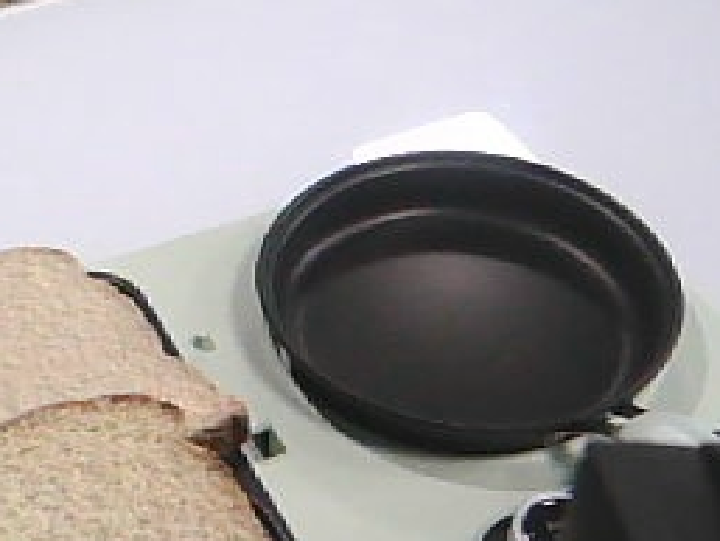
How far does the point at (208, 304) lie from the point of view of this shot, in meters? 0.551
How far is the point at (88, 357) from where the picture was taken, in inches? 19.9
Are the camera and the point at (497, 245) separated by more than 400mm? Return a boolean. true
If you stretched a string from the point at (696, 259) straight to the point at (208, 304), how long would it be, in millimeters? 258
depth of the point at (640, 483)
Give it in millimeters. 106
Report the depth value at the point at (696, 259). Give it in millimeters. 679
